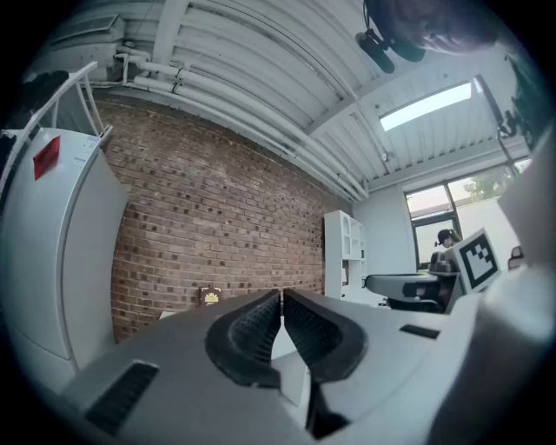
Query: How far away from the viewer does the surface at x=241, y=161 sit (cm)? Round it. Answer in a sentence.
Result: The distance from the camera to the surface at x=241, y=161 is 130 cm.
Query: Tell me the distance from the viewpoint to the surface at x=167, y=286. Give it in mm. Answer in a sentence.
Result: The surface at x=167, y=286 appears at a camera distance of 703 mm.
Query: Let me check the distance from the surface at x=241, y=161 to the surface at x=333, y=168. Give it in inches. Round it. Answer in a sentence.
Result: In the real scene, the surface at x=241, y=161 and the surface at x=333, y=168 are separated by 57 in, point to point.
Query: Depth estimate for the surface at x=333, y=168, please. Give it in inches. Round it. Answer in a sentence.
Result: The z-distance from the camera to the surface at x=333, y=168 is 76 in.
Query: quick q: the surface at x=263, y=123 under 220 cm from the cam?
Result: Yep.
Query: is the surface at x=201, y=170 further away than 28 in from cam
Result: Yep.
